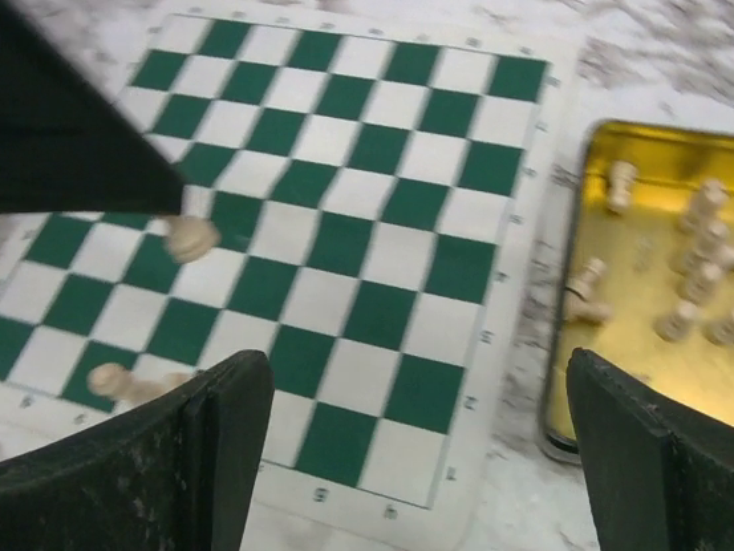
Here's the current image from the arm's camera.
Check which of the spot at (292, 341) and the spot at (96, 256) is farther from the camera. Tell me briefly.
The spot at (96, 256) is farther.
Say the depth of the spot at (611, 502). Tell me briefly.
It's roughly 10.5 cm from the lens.
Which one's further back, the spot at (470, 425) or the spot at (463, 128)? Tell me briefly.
The spot at (463, 128) is more distant.
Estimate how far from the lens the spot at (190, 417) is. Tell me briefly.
That's 10.5 cm.
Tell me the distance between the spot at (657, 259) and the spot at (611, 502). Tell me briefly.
Looks like 23.5 cm.
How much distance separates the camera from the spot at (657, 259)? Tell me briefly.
About 30.4 cm.
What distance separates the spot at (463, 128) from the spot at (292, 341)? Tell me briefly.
I get 17.3 cm.
